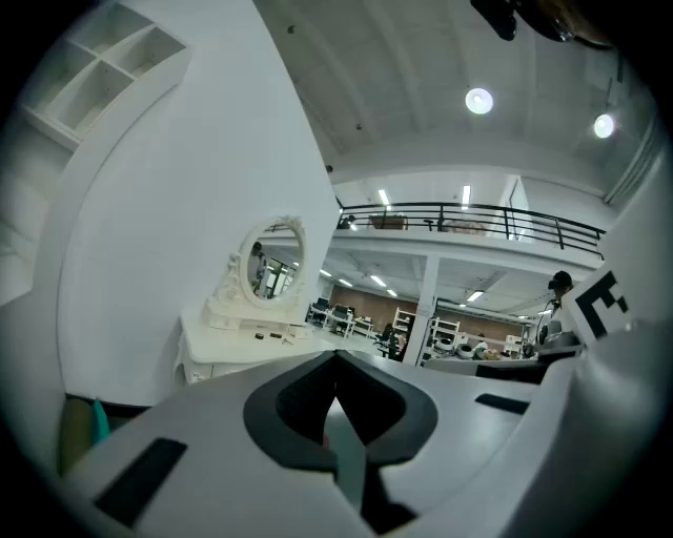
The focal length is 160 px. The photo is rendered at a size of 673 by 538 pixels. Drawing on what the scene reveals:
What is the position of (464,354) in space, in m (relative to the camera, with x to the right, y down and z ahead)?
(2.181, 1.417, 2.070)

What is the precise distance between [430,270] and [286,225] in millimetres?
2538

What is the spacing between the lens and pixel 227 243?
81.6 centimetres

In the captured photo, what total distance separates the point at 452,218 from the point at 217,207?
392.5cm

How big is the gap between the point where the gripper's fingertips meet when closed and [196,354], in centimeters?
64.0

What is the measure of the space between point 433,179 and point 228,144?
203.83 inches

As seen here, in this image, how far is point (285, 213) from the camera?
1106mm

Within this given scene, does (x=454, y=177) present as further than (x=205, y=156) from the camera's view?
Yes

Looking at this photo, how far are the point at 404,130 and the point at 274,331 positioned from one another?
5.199 m

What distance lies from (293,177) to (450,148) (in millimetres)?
4353

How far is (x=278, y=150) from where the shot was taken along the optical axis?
3.073 ft

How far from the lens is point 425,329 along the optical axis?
2331mm

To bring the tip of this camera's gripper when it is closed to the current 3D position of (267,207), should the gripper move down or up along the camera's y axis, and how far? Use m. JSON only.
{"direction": "up", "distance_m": 0.481}

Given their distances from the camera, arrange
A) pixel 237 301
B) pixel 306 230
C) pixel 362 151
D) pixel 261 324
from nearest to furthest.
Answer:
1. pixel 237 301
2. pixel 261 324
3. pixel 306 230
4. pixel 362 151

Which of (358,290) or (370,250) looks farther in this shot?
(358,290)

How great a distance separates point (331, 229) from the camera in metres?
1.616

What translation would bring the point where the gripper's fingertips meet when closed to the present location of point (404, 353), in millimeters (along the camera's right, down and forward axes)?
(1275, 1484, 2519)

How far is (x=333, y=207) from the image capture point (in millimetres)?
1589

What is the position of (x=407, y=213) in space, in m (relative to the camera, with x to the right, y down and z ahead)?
(1.732, -1.377, 3.502)

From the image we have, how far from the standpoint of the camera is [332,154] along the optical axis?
4.379 m

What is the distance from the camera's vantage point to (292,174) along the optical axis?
1.093 m

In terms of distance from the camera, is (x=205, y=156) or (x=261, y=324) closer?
(x=205, y=156)

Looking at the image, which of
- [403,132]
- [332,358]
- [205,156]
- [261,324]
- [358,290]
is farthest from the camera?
[358,290]

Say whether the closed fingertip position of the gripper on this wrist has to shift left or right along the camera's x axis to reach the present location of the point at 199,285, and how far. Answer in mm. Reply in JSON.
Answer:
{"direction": "left", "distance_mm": 747}

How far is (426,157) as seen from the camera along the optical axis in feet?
10.586

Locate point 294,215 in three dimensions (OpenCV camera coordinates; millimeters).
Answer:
(-303, -417, 1144)

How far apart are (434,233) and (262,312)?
3066mm
